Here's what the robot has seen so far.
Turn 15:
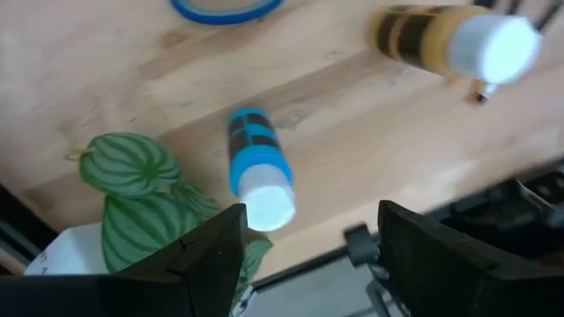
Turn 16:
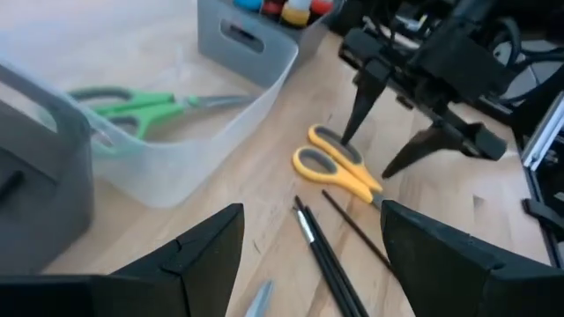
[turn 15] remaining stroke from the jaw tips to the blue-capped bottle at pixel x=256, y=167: 37 mm
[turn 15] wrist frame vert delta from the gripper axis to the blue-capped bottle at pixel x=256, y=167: 3 mm up
